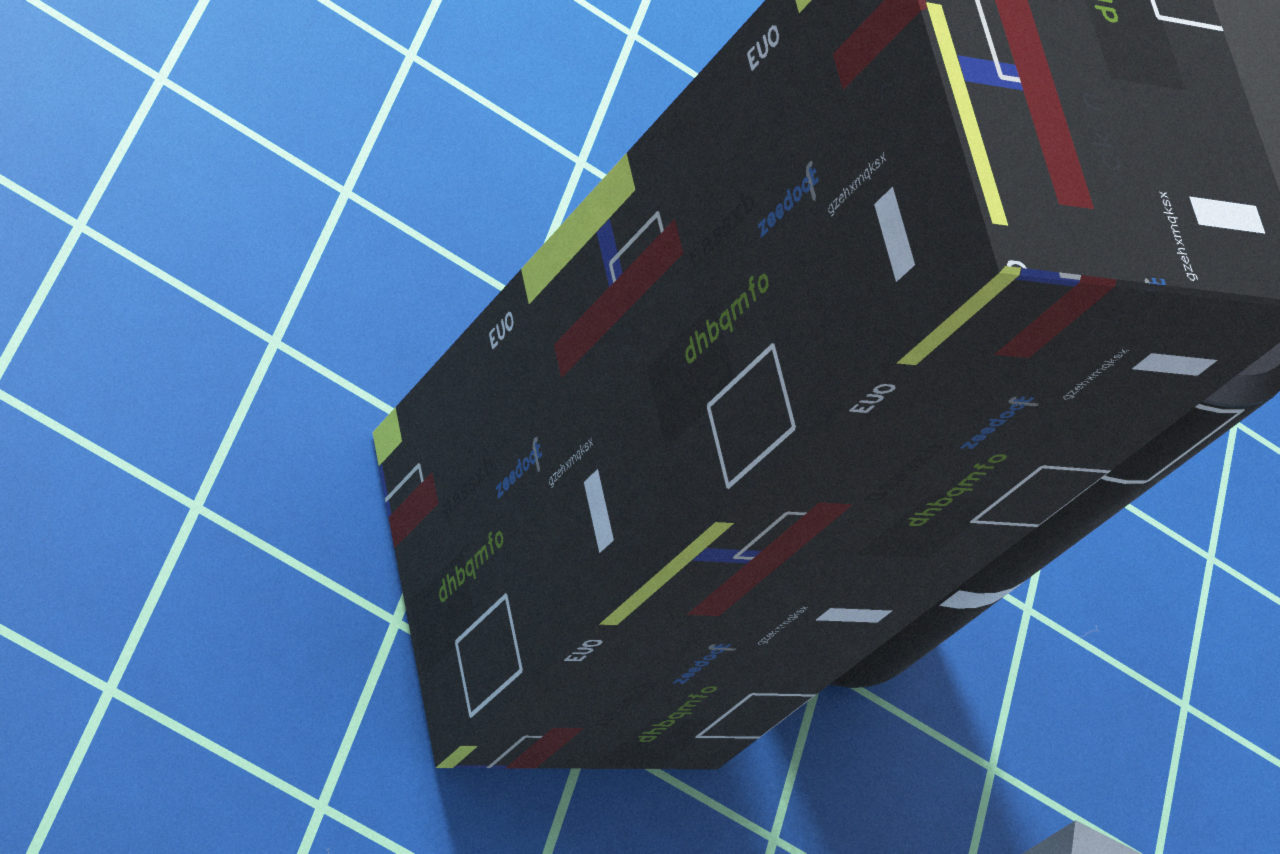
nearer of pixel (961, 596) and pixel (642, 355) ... Pixel (642, 355)
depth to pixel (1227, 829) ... 677 millimetres
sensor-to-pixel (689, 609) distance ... 530 millimetres
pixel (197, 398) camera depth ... 590 millimetres
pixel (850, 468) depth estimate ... 491 millimetres
